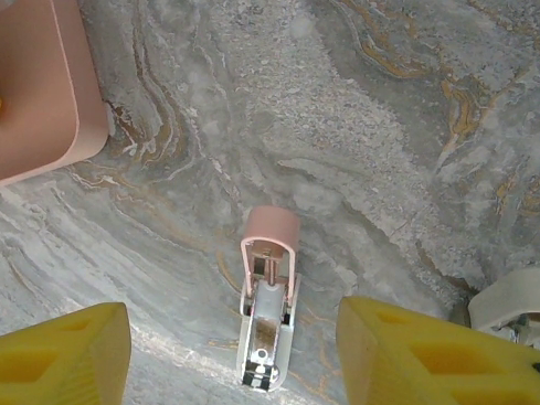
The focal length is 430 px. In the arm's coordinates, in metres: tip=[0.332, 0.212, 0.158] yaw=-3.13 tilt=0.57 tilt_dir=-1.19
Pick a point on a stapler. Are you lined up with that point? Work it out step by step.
Stapler: at (268, 300)
Spot straight below the gripper: (279, 263)
Gap right in the picture: about -0.010 m
Gap up in the picture: about -0.025 m
Picture right, in the arm's axes = (cos(yaw), sin(yaw)) = (cos(-3.13), sin(-3.13)) = (-1.000, -0.012)
Picture up, in the arm's axes = (-sin(yaw), cos(yaw)) = (0.012, -1.000)
Move = gap right * picture right + gap up * picture up = -0.010 * (-1.000, -0.012) + (-0.025) * (0.012, -1.000) = (0.010, 0.025) m
New position = tip + move = (0.332, 0.212) + (0.010, 0.025) = (0.342, 0.237) m
Length of the move = sqrt(0.010^2 + 0.025^2) = 0.027 m
Lined up (within 0.02 m)? 0.027 >= 0.02, so no
